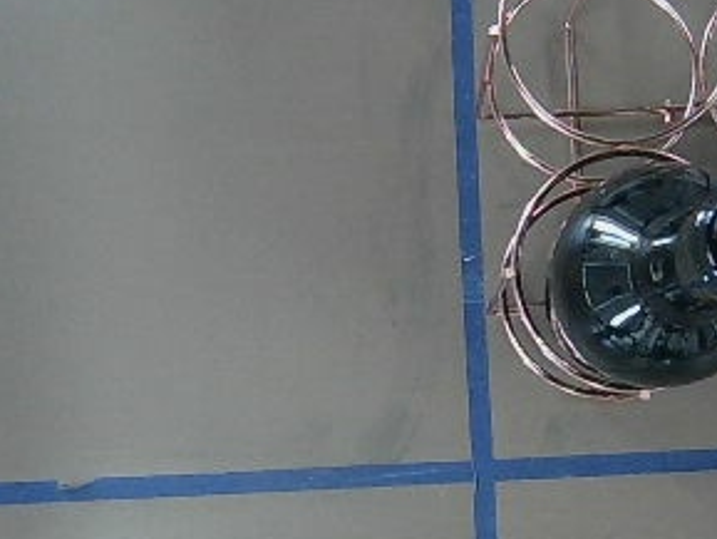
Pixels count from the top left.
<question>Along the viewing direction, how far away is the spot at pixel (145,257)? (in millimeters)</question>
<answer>The camera is 532 millimeters from the spot at pixel (145,257).</answer>
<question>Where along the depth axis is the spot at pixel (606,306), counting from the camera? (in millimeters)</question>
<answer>343 millimeters or so.</answer>
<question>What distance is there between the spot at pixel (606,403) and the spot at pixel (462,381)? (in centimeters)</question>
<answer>Roughly 6.6 centimeters.</answer>
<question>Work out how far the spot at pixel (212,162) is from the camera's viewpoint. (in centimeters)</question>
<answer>Roughly 53.6 centimeters from the viewpoint.</answer>
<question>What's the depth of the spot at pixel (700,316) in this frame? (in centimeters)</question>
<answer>About 32.8 centimeters.</answer>
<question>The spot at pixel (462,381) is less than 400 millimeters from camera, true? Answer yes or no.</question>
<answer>no</answer>
